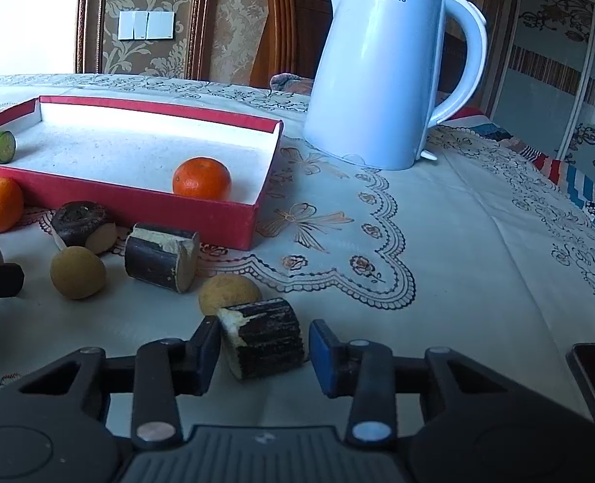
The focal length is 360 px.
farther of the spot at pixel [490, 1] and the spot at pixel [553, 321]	the spot at pixel [490, 1]
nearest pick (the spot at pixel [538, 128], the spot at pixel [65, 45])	the spot at pixel [65, 45]
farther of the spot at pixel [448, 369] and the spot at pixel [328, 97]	the spot at pixel [328, 97]
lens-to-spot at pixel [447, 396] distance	66 mm
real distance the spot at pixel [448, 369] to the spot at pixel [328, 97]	382 mm
